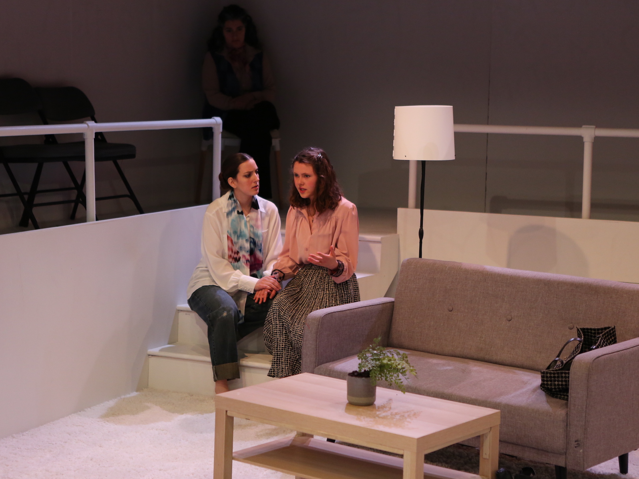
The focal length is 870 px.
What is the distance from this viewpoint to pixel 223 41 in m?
6.73

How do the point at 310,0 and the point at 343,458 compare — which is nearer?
the point at 343,458

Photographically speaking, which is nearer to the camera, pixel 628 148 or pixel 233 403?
pixel 233 403

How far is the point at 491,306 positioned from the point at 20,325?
6.98ft

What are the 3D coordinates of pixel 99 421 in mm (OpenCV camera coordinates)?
(-1056, 876, 4145)

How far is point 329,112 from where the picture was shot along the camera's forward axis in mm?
7161

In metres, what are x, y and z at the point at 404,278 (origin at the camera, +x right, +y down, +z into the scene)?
(0.40, 0.19, 4.12)

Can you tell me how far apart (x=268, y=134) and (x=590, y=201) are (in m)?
2.59

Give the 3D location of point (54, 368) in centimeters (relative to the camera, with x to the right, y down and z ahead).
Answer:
(-127, 62, 413)

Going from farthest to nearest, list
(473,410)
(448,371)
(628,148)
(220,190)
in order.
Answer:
(628,148) → (220,190) → (448,371) → (473,410)

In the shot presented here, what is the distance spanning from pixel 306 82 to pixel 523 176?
1.93m

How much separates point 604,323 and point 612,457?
56cm

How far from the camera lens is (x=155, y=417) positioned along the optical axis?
4.21 m

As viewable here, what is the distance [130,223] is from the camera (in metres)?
4.52

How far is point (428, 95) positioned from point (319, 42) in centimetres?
102

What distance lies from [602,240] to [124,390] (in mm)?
2684

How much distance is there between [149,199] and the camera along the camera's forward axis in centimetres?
653

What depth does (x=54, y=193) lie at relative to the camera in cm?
563

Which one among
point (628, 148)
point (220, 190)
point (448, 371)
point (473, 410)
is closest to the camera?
point (473, 410)

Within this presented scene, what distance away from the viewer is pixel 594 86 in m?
6.37

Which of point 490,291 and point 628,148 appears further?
point 628,148

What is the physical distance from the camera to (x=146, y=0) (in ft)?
21.0

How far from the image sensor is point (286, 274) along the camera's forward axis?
442 cm
